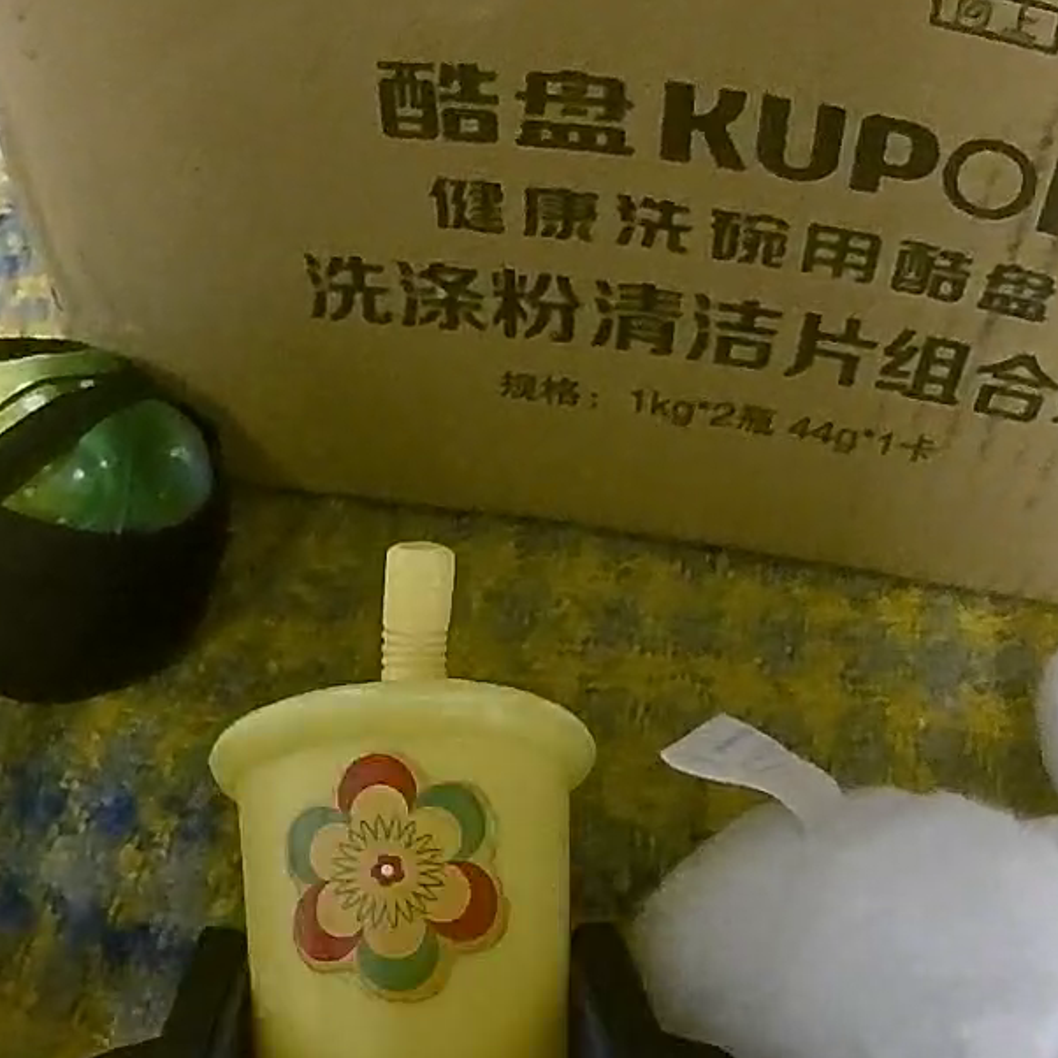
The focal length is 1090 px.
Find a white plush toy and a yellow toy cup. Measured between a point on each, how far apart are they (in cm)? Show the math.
White plush toy: pixel (1027, 1021), depth ≈ 8.6 cm
Yellow toy cup: pixel (403, 807), depth ≈ 10.3 cm
Offset in the image plane ≈ 6.1 cm
Depth offset = 10.3 - 8.6 = 1.7 cm
Distance = √(offset in the image plane² + depth offset²) = √(6.1² + 1.7²) = 6.3 cm
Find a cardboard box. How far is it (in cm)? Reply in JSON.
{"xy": [804, 116], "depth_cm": 12.0}
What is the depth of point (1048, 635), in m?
0.183
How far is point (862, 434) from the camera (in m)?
0.163
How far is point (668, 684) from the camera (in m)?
0.186
